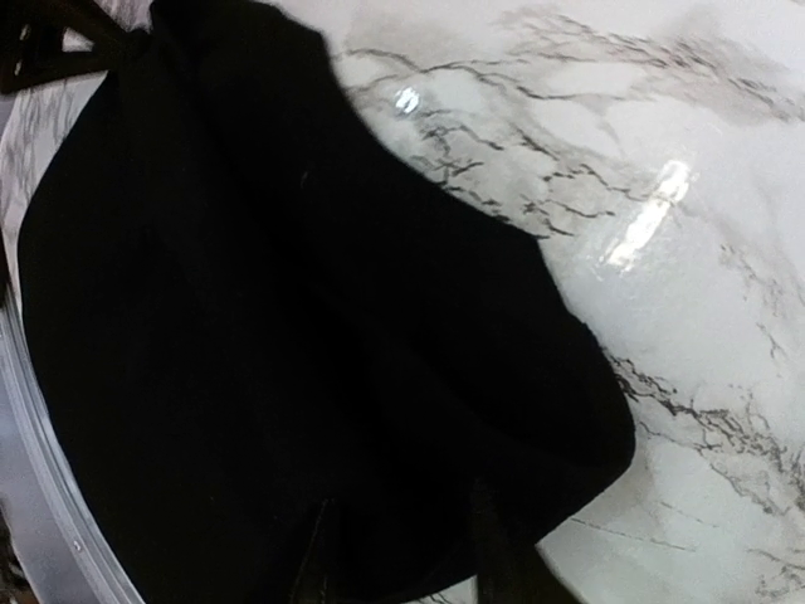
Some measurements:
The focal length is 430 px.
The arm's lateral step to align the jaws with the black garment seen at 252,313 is 4.9 cm left.
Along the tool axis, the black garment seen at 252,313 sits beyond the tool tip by 6.7 cm.
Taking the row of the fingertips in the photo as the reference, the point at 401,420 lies above it.
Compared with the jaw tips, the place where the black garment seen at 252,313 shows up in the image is higher.
